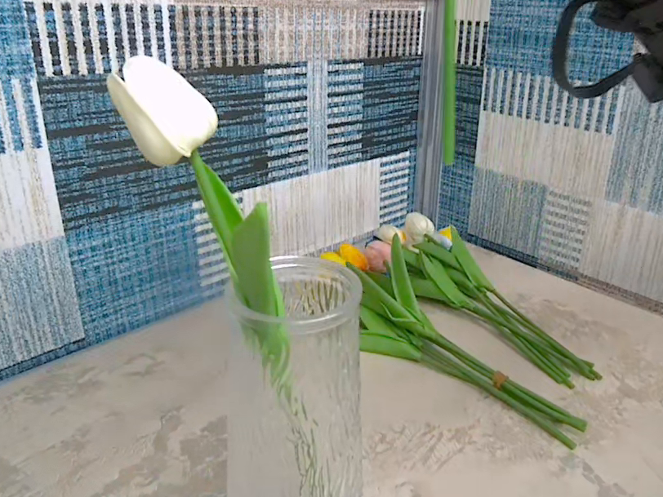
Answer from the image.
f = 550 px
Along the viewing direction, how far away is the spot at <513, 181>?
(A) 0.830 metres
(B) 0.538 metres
(A)

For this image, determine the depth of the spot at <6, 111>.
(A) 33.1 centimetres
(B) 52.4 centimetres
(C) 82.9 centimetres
(B)

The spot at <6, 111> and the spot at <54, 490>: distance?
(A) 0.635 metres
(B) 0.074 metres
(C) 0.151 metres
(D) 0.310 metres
(D)

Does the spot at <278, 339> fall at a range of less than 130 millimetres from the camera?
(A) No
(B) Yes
(A)

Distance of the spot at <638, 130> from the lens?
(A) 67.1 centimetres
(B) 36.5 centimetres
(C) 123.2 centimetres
(A)

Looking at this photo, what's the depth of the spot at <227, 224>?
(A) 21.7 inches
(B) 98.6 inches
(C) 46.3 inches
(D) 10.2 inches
(D)

